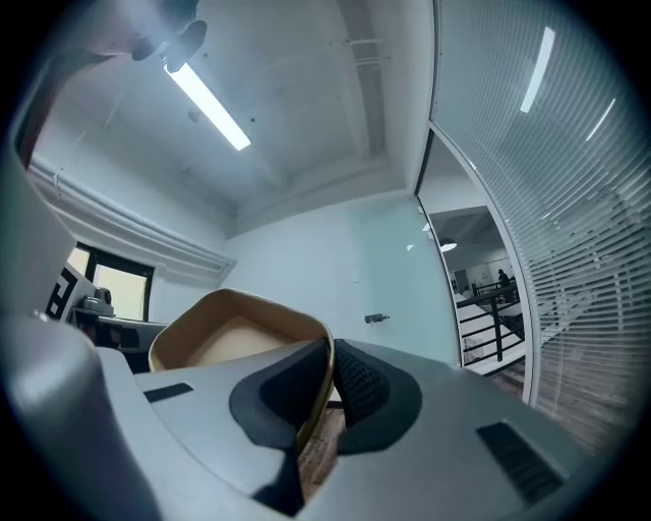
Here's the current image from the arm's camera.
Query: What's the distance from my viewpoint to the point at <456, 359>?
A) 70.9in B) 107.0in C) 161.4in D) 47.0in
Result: D) 47.0in
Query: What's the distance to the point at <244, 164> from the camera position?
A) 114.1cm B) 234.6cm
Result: B) 234.6cm
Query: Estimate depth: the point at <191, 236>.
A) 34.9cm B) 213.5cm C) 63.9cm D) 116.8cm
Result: B) 213.5cm
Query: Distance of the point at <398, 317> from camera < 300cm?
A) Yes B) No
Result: A) Yes
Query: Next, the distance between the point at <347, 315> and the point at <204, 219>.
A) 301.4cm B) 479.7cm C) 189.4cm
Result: A) 301.4cm
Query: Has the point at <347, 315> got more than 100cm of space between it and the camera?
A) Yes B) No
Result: A) Yes
